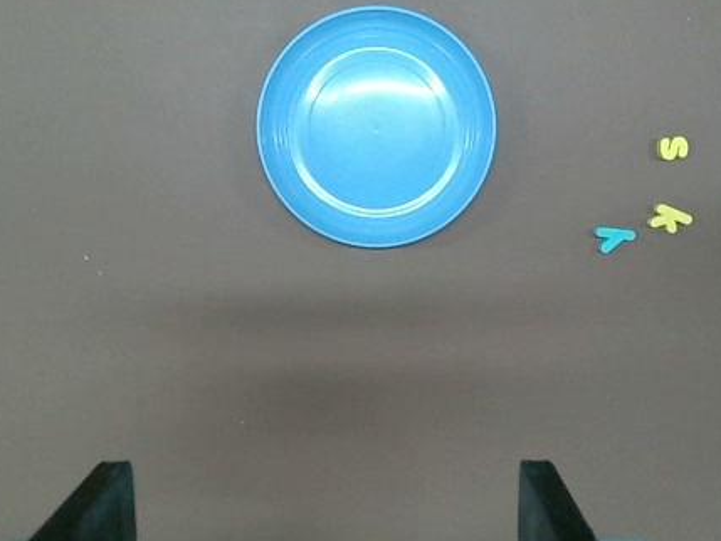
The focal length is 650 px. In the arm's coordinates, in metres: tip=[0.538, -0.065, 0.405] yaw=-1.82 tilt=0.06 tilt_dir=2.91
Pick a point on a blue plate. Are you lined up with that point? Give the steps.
Blue plate: pixel (377, 111)
Going straight down, the gripper lands at: (357, 236)
Gap right in the picture ≈ 0.019 m
Gap up in the picture ≈ 0.105 m
Picture right, in the arm's axes = (cos(yaw), sin(yaw)) = (cos(-1.82), sin(-1.82)) = (-0.247, -0.969)
Picture up, in the arm's axes = (-sin(yaw), cos(yaw)) = (0.969, -0.247)
Move = gap right · picture right + gap up · picture up = 0.019 · (-0.247, -0.969) + 0.105 · (0.969, -0.247) = (0.097, -0.044) m
New position = tip + move = (0.538, -0.065) + (0.097, -0.044) = (0.635, -0.109) m
Distance to move = √(0.097² + (-0.044)²) = 0.107 m
Lined up (within 0.02 m)? 0.107 ≥ 0.02, so no
